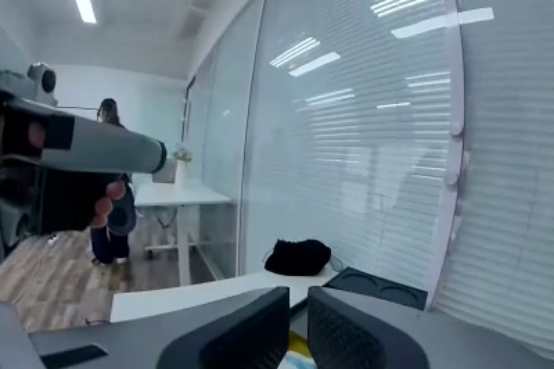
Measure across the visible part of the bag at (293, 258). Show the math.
Actual size ≈ 18.5 cm
Opposite edges: (269, 258), (330, 258)
Apparent size = 330 - 269 = 61 px
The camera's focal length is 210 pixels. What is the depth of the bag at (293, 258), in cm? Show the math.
Distance from the camera = focal length × actual size / apparent size = 210 × 18.5 / 61 = 63.7 cm
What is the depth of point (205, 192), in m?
1.448
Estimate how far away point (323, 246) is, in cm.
61.2
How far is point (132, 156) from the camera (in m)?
0.104
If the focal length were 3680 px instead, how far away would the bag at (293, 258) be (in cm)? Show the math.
Distance from the camera = focal length × actual size / apparent size = 3680 × 18.5 / 61 = 1116.1 cm
